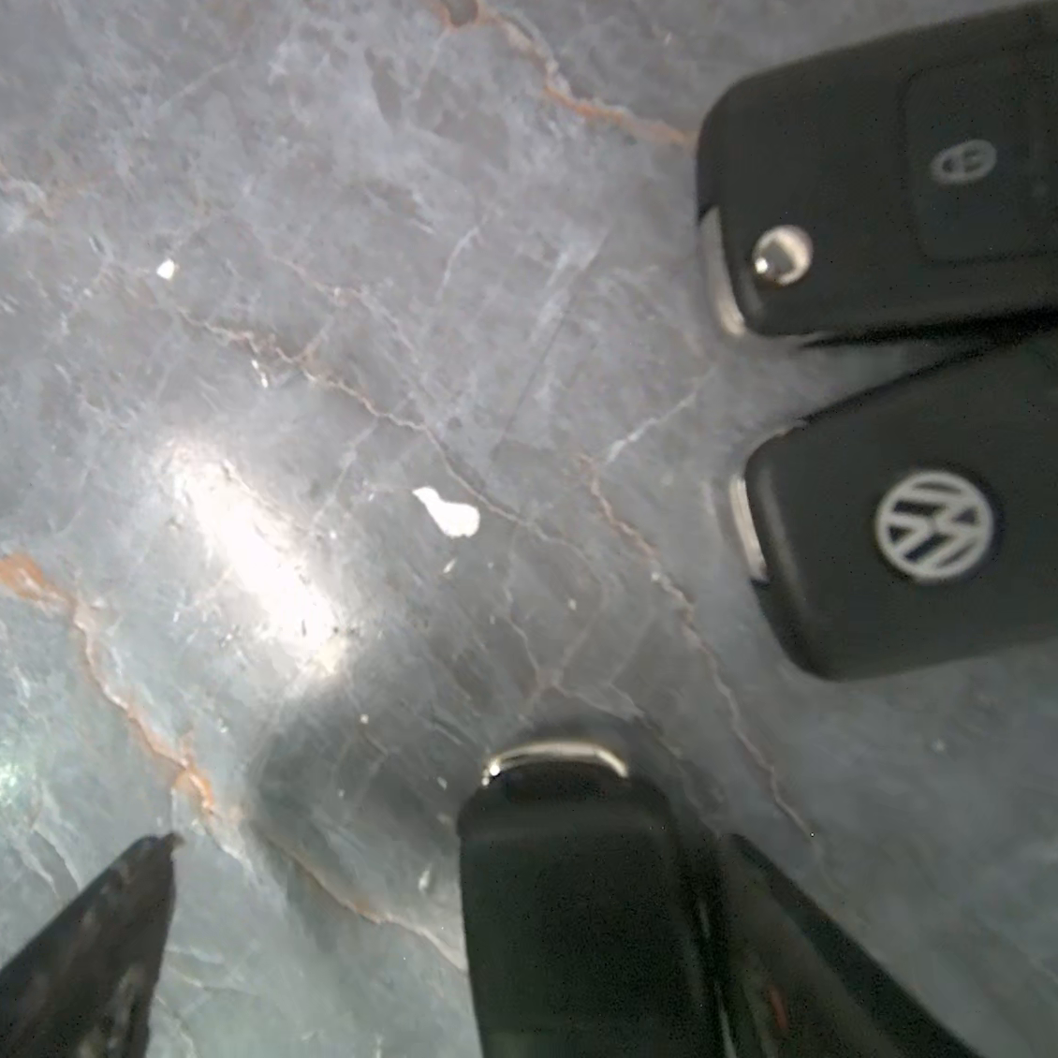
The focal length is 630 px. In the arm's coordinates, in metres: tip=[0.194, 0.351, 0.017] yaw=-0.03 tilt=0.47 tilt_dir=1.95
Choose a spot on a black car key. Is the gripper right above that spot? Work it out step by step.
Black car key: at (580, 908)
Where the gripper would land: (455, 817)
Gap right in the picture ≈ 0.020 m
Gap up in the picture ≈ -0.001 m
Picture right, in the arm's axes = (cos(yaw), sin(yaw)) = (cos(-0.03), sin(-0.03)) = (1.000, -0.030)
Picture up, in the arm's axes = (-sin(yaw), cos(yaw)) = (0.030, 1.000)
Move = gap right * picture right + gap up * picture up = 0.020 * (1.000, -0.030) + (-0.001) * (0.030, 1.000) = (0.020, -0.002) m
Target = tip + move = (0.194, 0.351) + (0.020, -0.002) = (0.214, 0.349) m
Length of the move = sqrt(0.020^2 + (-0.002)^2) = 0.02010 m
Lined up (within 0.02 m)? 0.02010 >= 0.02, so no
